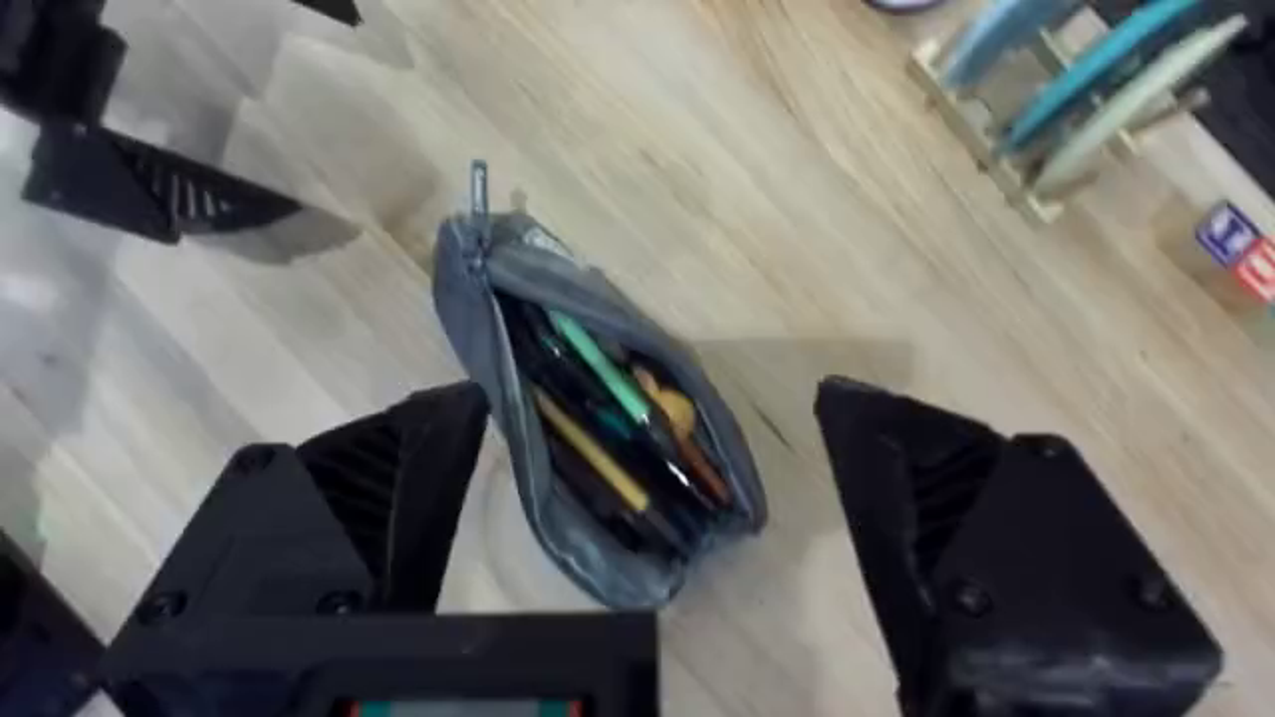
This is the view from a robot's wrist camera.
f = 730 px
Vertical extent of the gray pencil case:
9.4 centimetres
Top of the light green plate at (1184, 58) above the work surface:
11.6 centimetres
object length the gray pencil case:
22.2 centimetres
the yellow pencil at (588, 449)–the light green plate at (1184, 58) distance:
33.4 centimetres
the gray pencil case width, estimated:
9.8 centimetres
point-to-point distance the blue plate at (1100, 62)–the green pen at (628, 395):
27.1 centimetres
